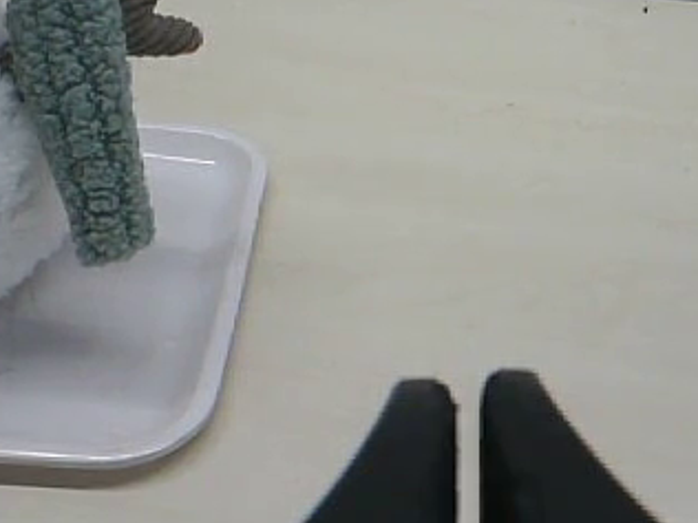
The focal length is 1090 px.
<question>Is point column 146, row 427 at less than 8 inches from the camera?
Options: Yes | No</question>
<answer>No</answer>
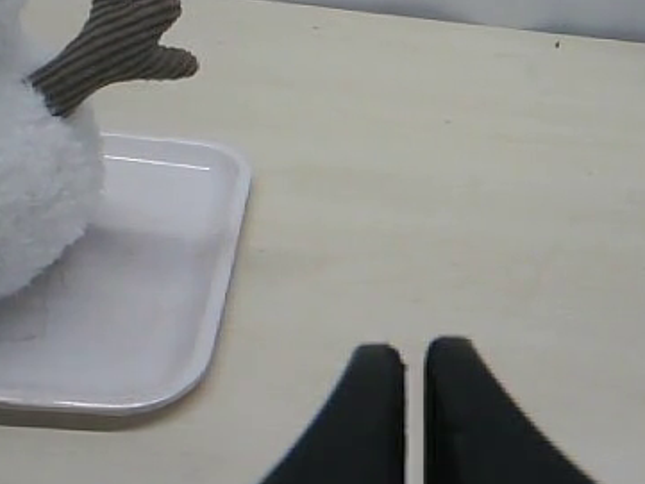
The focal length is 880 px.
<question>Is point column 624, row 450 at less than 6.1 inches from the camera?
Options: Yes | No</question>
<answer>No</answer>
